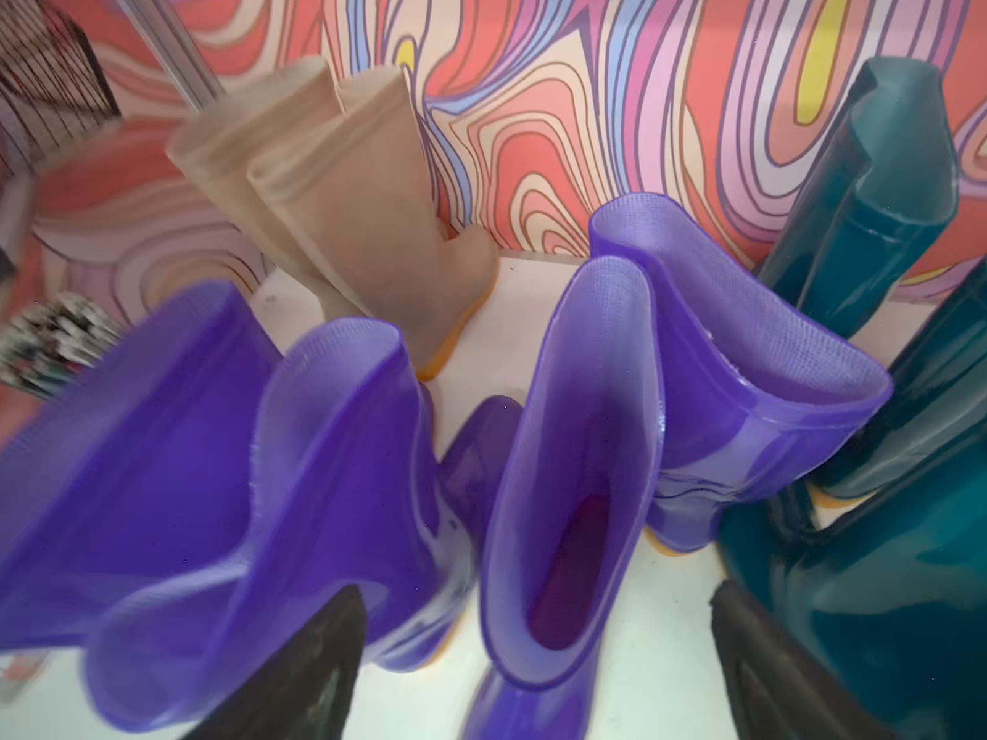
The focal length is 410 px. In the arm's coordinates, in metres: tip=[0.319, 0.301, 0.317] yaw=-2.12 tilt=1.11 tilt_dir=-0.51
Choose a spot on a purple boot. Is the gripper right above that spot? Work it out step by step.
Purple boot: at (355, 520)
Going straight down, the gripper lands at: (556, 632)
Gap right in the image ~ -0.093 m
Gap up in the image ~ 0.046 m
Image right, in the arm's axes = (cos(yaw), sin(yaw)) = (cos(-2.12), sin(-2.12)) = (-0.522, -0.853)
Image up, in the arm's axes = (-sin(yaw), cos(yaw)) = (0.853, -0.522)
Move = gap right * image right + gap up * image up = -0.093 * (-0.522, -0.853) + 0.046 * (0.853, -0.522) = (0.088, 0.055) m
Goal = tip + move = (0.319, 0.301) + (0.088, 0.055) = (0.407, 0.356) m
Distance to move = sqrt(0.088**2 + 0.055**2) = 0.104 m
Lined up (within 0.02 m)? 0.104 >= 0.02, so no
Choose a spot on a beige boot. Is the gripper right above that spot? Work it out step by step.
Beige boot: at (343, 183)
Going straight down, the gripper lands at: (556, 632)
Gap right in the image ~ -0.163 m
Gap up in the image ~ 0.286 m
Image right, in the arm's axes = (cos(yaw), sin(yaw)) = (cos(-2.12), sin(-2.12)) = (-0.522, -0.853)
Image up, in the arm's axes = (-sin(yaw), cos(yaw)) = (0.853, -0.522)
Move = gap right * image right + gap up * image up = -0.163 * (-0.522, -0.853) + 0.286 * (0.853, -0.522) = (0.329, -0.010) m
Goal = tip + move = (0.319, 0.301) + (0.329, -0.010) = (0.648, 0.291) m
Distance to move = sqrt(0.329**2 + (-0.010)**2) = 0.329 m
Lined up (within 0.02 m)? 0.329 >= 0.02, so no
